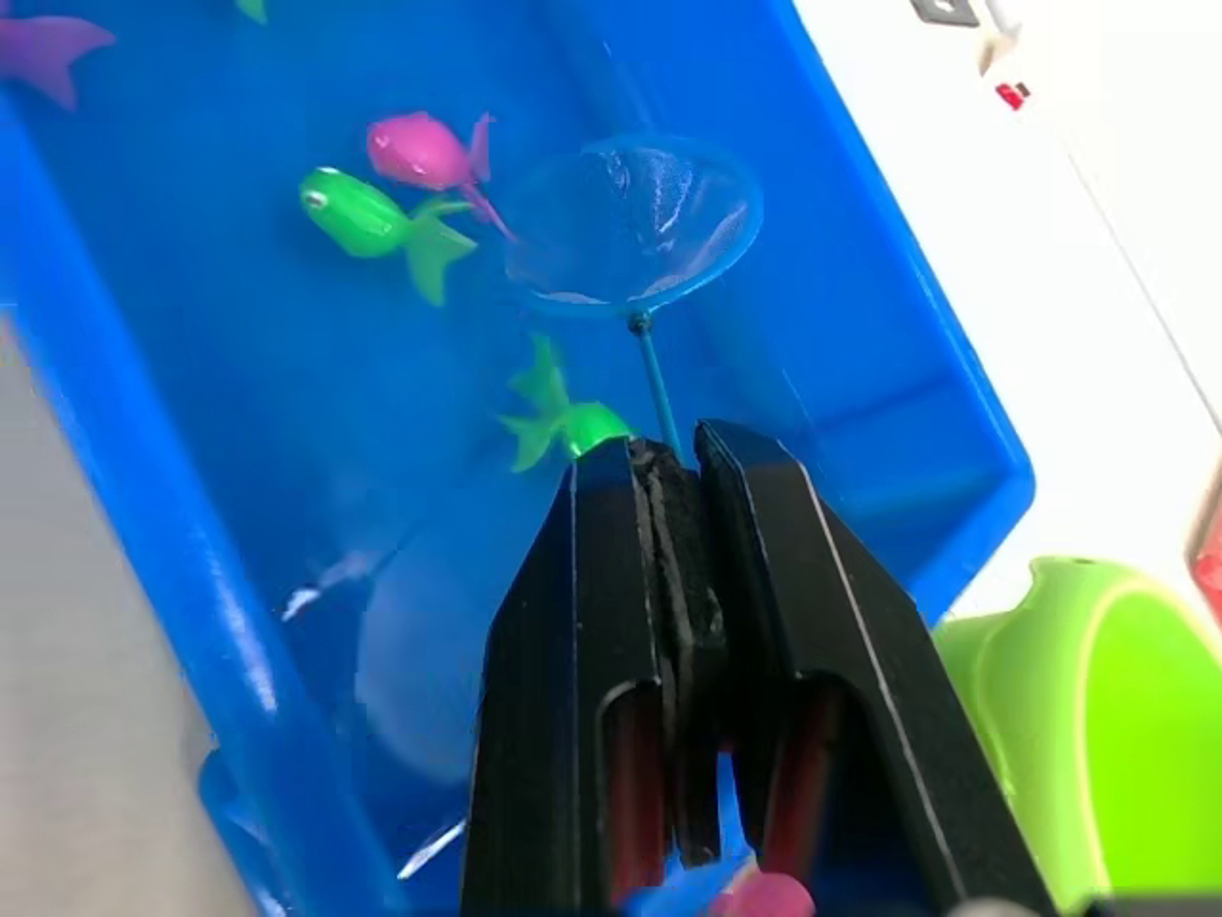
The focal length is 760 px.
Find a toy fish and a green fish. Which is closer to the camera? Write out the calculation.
Toy fish: at (41, 46), depth: about 15.4 cm
Green fish: at (367, 224), depth: about 18.3 cm
Compare the depths: 15.4 < 18.3
Closer to the camera: toy fish
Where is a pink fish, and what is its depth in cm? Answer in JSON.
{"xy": [417, 151], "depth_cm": 19.8}
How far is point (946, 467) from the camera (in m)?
0.218
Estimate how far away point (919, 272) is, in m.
0.221
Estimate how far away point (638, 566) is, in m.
0.064
